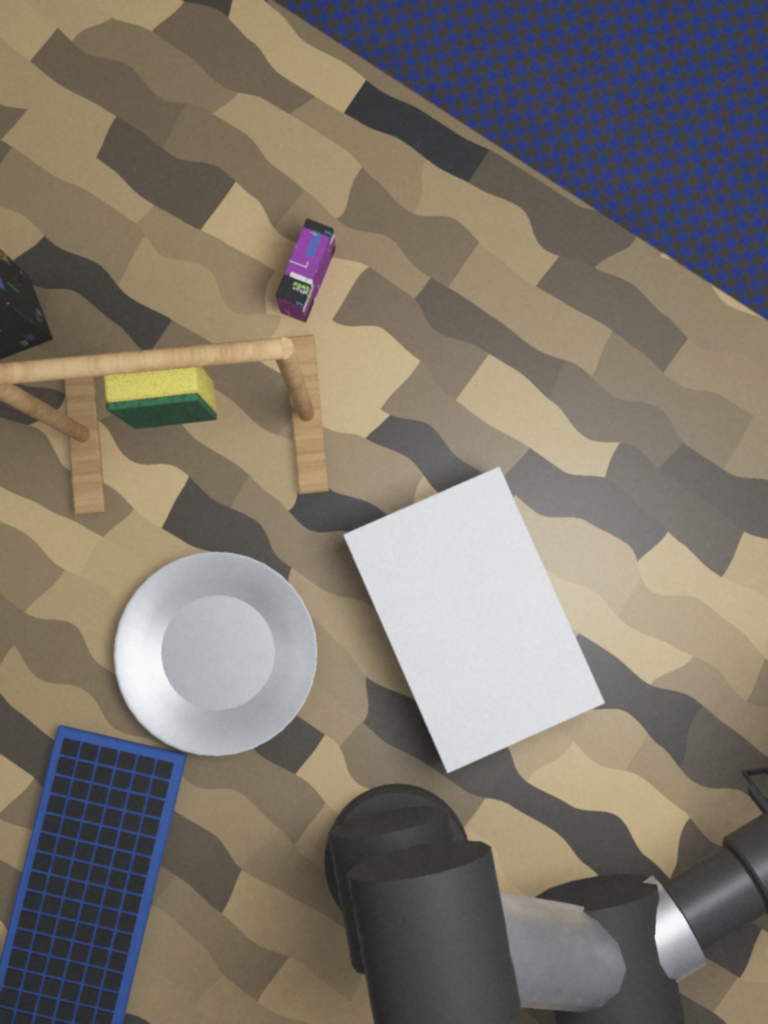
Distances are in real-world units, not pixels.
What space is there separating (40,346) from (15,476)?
135 millimetres

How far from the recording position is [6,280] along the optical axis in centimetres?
113.6

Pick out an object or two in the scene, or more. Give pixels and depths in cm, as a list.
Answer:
- plate (215, 653): 123.7 cm

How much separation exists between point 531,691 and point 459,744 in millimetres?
83

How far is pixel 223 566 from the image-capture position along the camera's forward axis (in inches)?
48.45

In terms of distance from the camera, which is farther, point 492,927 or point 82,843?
point 82,843

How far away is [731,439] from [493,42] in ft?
3.397

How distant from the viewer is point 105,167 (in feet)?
4.177

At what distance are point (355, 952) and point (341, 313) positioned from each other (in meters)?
0.617

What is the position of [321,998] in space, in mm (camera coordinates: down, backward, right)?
(480, -1220, -62)

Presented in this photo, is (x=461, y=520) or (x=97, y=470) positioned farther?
(x=97, y=470)

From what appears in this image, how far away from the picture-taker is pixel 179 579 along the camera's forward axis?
123.1 cm

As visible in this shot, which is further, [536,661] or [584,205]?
[584,205]

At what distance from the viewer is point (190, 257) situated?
126.8 centimetres

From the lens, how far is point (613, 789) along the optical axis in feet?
4.055

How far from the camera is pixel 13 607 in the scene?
1242 millimetres

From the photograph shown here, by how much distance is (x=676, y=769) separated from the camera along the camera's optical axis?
4.061 feet

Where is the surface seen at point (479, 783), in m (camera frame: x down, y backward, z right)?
(0.271, -1.235, 0.095)
